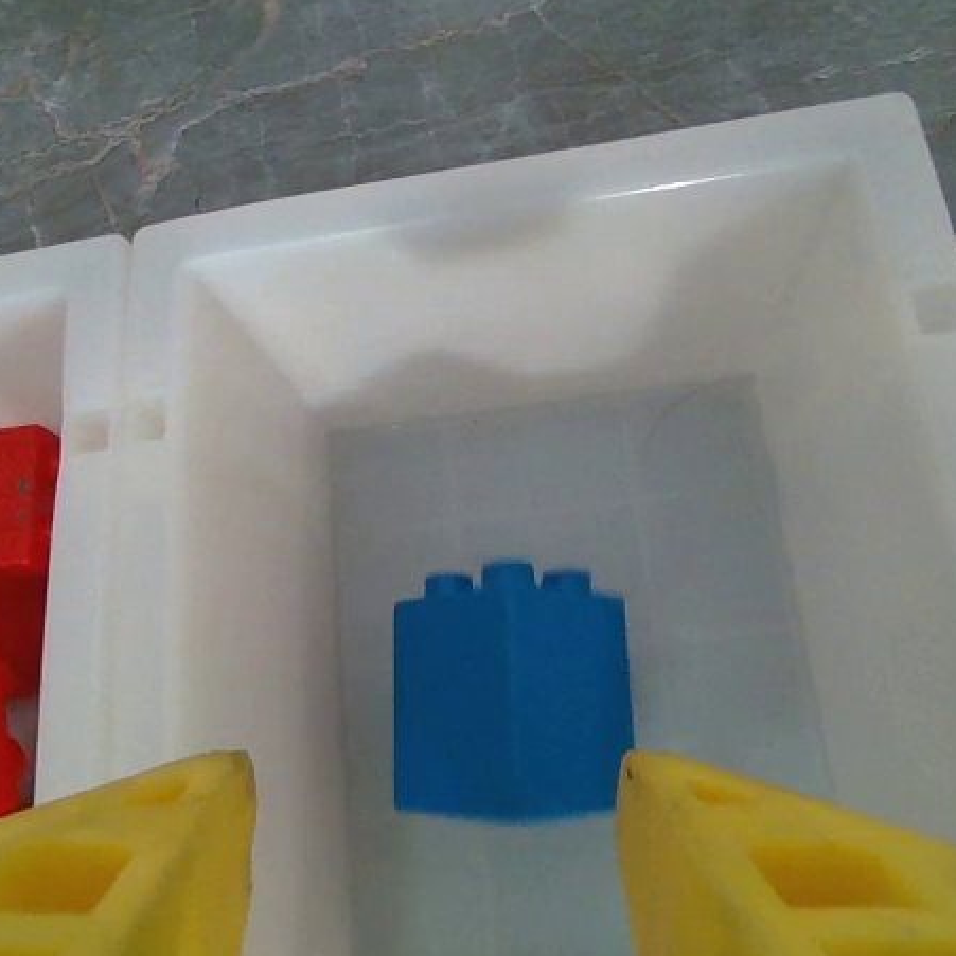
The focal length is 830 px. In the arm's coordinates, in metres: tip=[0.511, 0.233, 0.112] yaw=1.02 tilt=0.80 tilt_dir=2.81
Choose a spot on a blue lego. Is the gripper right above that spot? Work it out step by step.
Blue lego: pixel (507, 696)
Where the gripper would land: (497, 780)
Offset right in the image ≈ 0.002 m
Offset up in the image ≈ 0.013 m
Image right, in the arm's axes = (cos(yaw), sin(yaw)) = (cos(1.02), sin(1.02)) = (0.523, 0.852)
Image up, in the arm's axes = (-sin(yaw), cos(yaw)) = (-0.852, 0.523)
Move = offset right · image right + offset up · image up = 0.002 · (0.523, 0.852) + 0.013 · (-0.852, 0.523) = (-0.010, 0.009) m
New position = tip + move = (0.511, 0.233) + (-0.010, 0.009) = (0.501, 0.242) m
Length of the move = √((-0.010)² + 0.009²) = 0.013 m
Lined up (within 0.02 m)? 0.013 < 0.02, so yes
